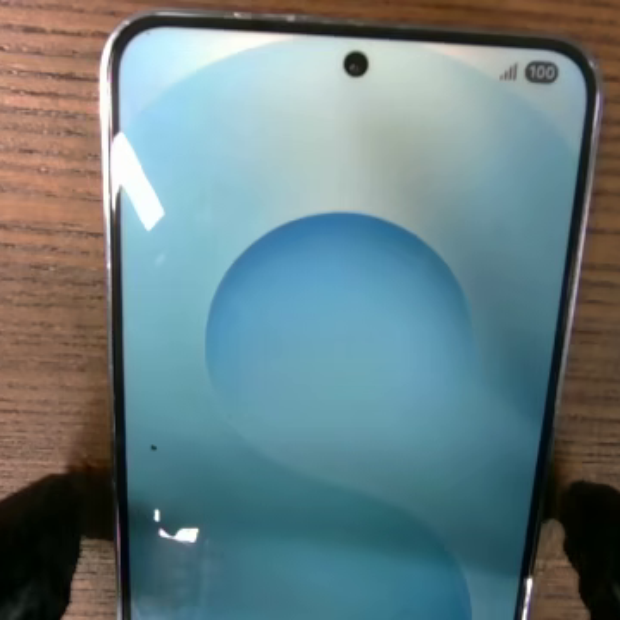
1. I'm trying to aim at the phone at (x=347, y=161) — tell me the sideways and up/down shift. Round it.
Right: 0 centimeters / up: 6 centimeters.
